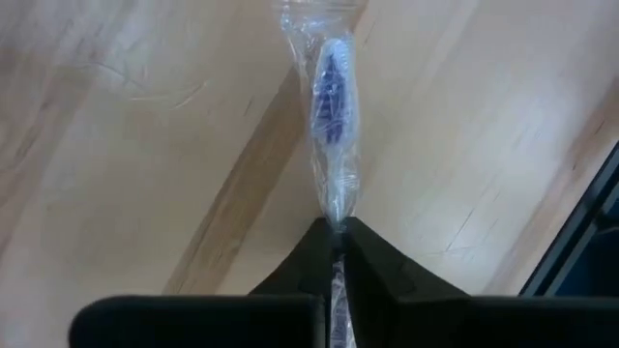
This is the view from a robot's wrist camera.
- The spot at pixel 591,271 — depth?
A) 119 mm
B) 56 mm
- A
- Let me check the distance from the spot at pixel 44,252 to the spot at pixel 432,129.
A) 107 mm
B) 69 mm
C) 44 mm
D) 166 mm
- A
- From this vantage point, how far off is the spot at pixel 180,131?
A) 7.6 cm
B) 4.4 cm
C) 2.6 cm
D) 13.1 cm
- A
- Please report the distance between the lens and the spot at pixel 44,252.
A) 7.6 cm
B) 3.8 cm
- A
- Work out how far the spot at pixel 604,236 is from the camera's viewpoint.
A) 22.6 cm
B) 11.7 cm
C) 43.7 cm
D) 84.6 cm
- B
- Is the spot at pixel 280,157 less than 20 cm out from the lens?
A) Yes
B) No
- A
